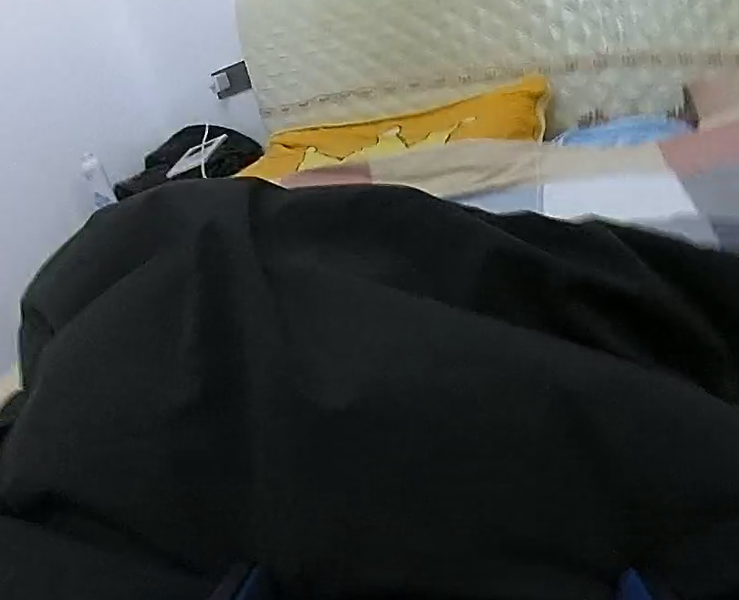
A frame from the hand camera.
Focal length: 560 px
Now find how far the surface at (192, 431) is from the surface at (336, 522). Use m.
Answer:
0.037
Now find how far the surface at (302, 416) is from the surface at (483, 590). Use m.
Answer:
0.050
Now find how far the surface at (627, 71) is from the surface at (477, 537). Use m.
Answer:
1.070
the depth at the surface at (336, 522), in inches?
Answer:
4.0
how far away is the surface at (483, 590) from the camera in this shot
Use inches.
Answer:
3.6
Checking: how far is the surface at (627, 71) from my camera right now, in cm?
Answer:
93.0
